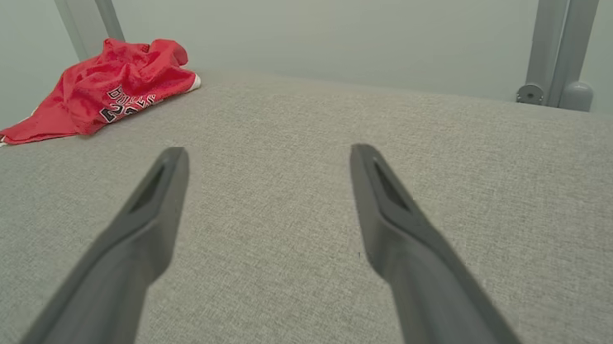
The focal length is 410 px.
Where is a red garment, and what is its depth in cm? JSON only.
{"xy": [124, 80], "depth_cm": 48.6}
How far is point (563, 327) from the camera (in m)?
0.189
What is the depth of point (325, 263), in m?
0.246
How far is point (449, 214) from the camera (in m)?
0.259
